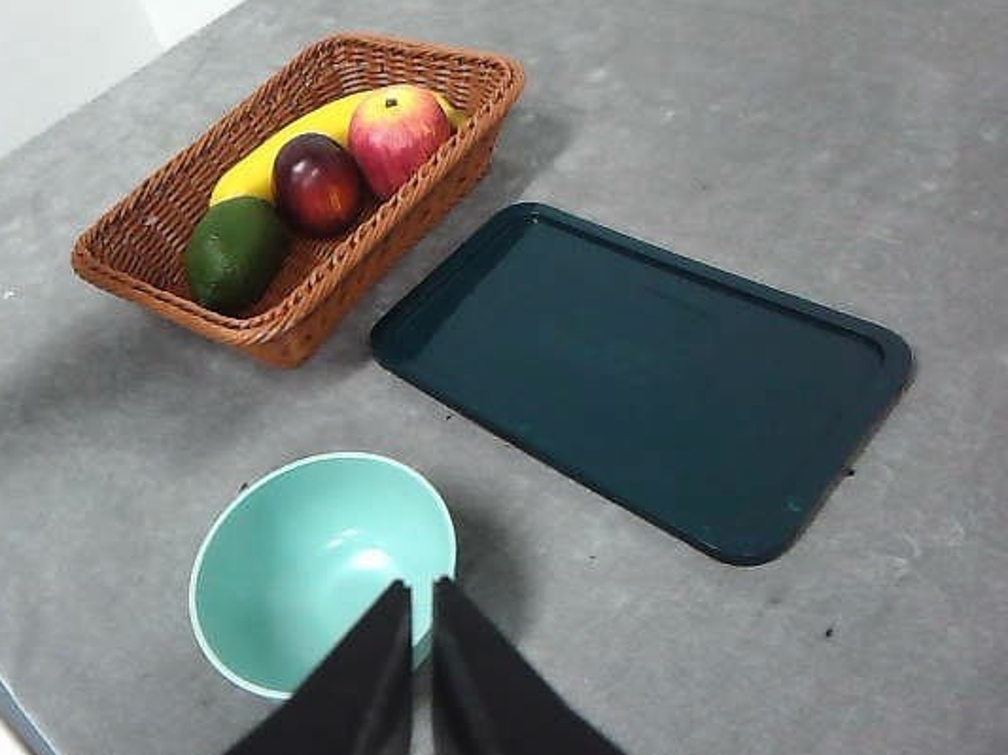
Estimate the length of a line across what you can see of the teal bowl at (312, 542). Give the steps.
True size ~ 11.9 cm
Opposite edges: (189, 607), (453, 533)
Apparent size = sqrt((453 - 189)**2 + (607 - 533)**2) = 274 px
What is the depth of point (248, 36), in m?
0.843
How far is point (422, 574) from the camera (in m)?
0.402
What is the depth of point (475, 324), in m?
0.521
